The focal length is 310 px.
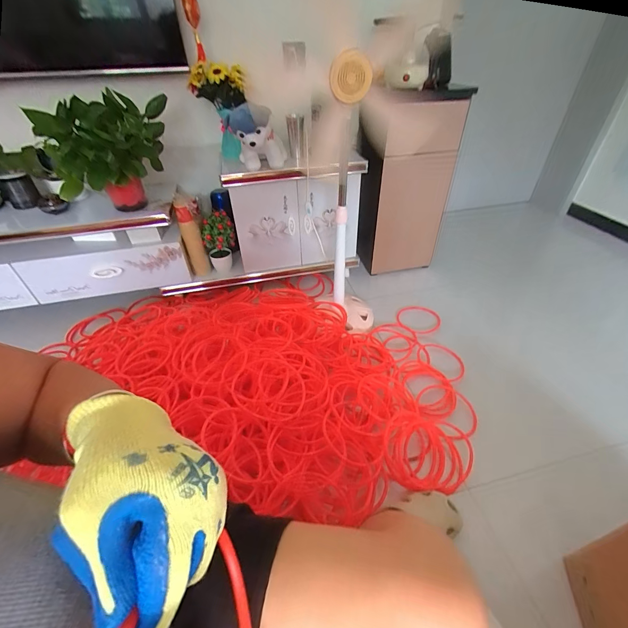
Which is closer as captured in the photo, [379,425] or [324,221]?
[379,425]

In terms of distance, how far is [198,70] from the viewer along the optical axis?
103.9cm

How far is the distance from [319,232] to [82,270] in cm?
92.9

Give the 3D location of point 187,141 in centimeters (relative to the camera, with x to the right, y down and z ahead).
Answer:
(-49.5, -67.6, 123.4)

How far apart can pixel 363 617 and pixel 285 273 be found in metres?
1.193

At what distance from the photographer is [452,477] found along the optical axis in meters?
0.797

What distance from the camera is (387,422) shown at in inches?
31.64

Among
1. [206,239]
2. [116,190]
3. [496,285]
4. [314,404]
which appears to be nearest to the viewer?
[314,404]

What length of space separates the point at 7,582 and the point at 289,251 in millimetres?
1200

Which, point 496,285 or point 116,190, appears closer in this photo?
point 116,190

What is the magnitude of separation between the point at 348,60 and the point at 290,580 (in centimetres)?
86.8

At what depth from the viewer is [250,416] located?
2.605 ft

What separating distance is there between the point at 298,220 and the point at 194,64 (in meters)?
0.590

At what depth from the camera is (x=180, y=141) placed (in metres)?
1.243

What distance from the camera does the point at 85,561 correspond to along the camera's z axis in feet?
0.531

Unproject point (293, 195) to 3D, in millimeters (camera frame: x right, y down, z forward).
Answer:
(-74, -430, 1146)

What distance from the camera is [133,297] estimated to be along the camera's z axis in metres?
1.288

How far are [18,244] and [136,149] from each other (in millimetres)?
611

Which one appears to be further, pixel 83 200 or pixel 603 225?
pixel 603 225

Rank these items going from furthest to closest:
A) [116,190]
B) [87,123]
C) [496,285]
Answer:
[496,285], [116,190], [87,123]

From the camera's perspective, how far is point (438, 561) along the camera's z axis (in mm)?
311

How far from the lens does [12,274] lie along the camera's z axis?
1142 millimetres

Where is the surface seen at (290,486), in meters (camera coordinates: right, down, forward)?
(-0.050, 0.374, 0.683)
